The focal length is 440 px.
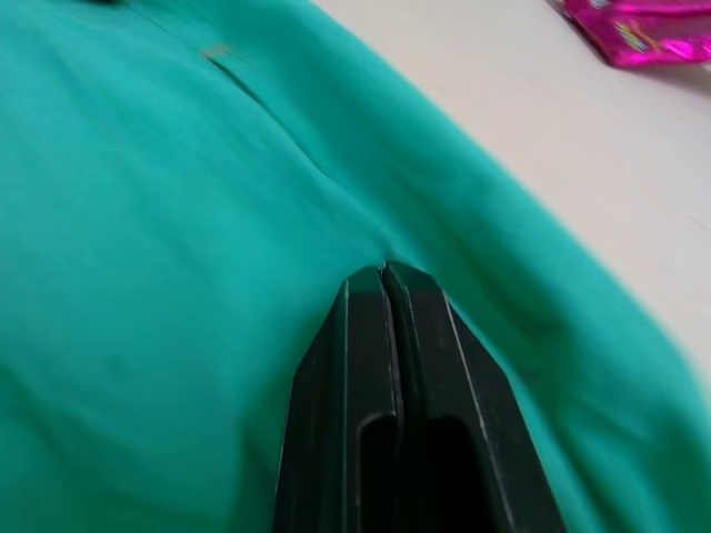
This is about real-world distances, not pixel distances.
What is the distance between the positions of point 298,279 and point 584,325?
60 mm

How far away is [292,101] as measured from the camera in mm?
121

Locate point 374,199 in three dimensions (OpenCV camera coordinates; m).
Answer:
(0.005, -0.016, 0.109)

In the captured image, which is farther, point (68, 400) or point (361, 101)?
point (361, 101)

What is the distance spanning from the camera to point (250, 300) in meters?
0.09

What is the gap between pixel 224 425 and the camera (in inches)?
2.98

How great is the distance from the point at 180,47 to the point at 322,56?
43 millimetres

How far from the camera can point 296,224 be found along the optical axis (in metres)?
0.10

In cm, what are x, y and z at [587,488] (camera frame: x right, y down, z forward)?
(4.1, 4.0, 7.6)

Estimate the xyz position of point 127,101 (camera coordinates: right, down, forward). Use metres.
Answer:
(-0.058, -0.041, 0.110)

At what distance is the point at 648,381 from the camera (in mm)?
79

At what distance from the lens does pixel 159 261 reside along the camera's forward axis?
3.53 inches

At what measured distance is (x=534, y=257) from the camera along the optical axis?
9.2 centimetres

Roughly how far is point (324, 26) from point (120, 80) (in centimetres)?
5.7

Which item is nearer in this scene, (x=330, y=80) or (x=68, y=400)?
(x=68, y=400)

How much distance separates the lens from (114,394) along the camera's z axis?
75 millimetres

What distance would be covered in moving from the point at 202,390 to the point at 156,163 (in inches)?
2.19

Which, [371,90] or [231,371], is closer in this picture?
[231,371]

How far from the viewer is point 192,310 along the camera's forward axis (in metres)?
0.09

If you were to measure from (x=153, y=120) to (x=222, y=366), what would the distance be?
6.7 cm

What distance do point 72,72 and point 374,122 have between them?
0.08 meters
